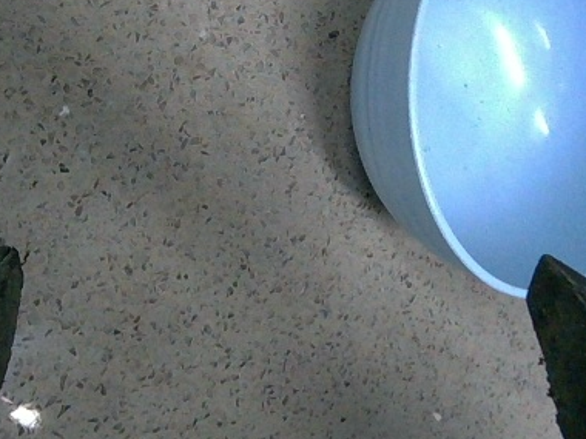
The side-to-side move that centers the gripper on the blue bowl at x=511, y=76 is 0.11 metres right.
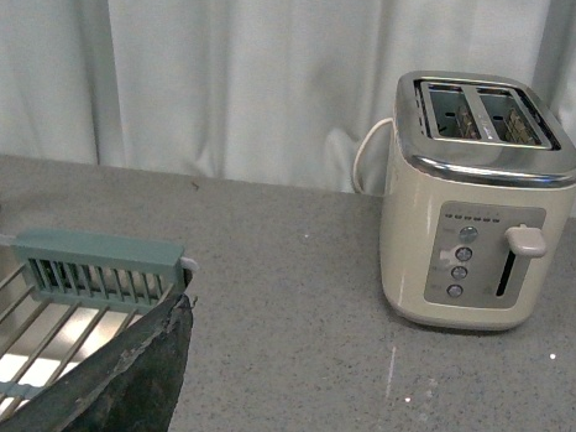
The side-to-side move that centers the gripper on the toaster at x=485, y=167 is 0.10 metres right.
